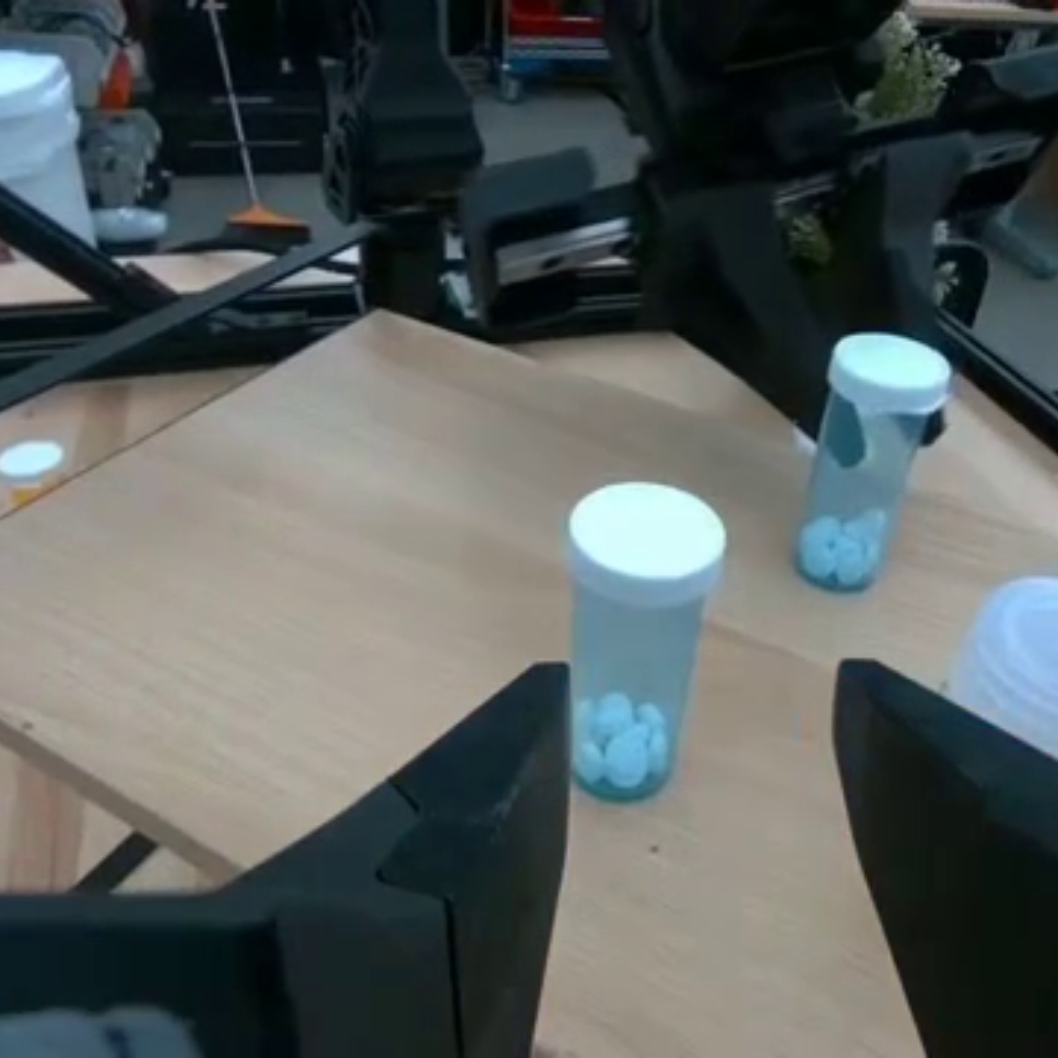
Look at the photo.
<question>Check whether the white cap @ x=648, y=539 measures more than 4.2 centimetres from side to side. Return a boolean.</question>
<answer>False</answer>
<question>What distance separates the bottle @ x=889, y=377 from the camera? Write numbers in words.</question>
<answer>Twenty-one centimetres.</answer>
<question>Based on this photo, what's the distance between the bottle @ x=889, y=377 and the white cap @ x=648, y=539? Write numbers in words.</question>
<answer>Eight centimetres.</answer>
